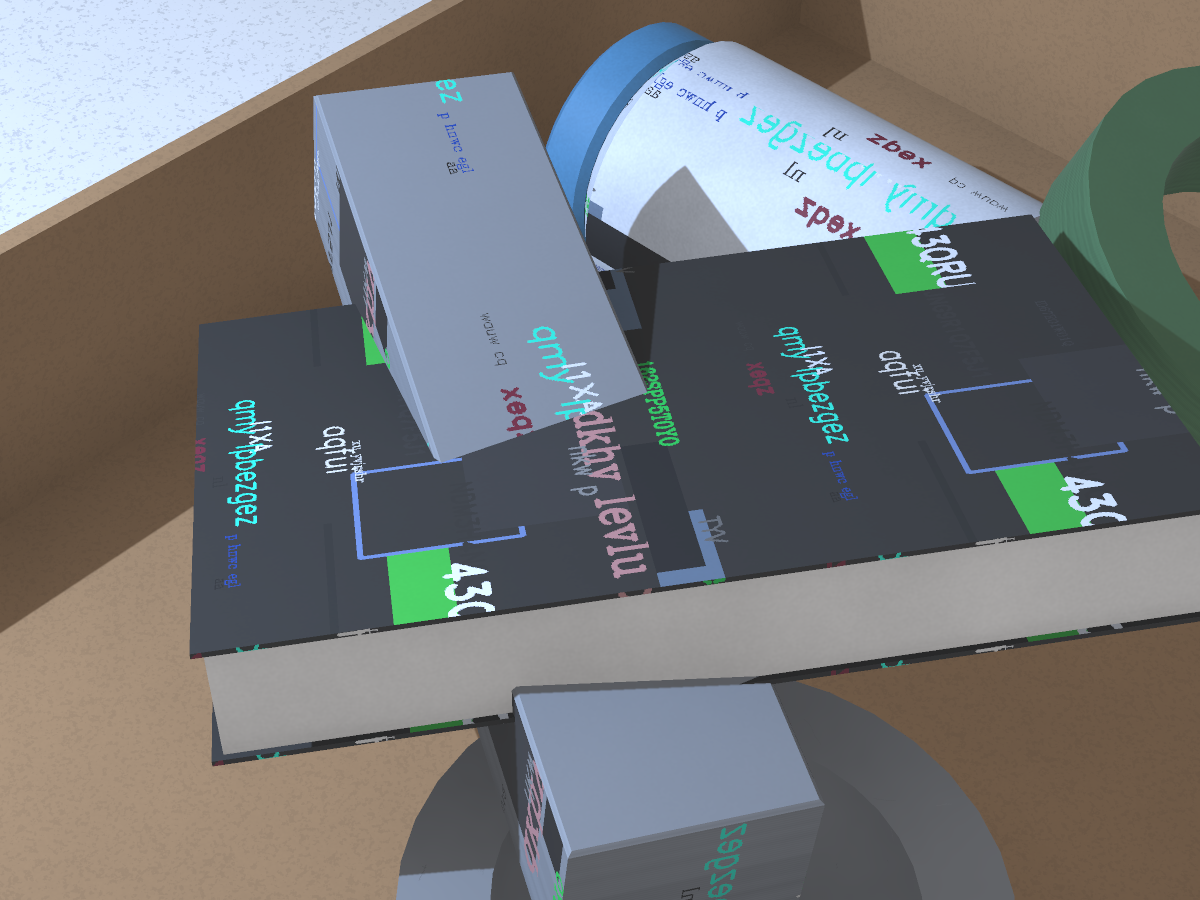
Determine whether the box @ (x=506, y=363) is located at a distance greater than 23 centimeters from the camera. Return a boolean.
true

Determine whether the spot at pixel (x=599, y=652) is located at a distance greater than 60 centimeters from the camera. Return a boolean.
false

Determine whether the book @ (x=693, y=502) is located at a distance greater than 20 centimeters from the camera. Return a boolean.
true

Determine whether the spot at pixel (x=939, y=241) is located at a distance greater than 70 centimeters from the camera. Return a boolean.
false

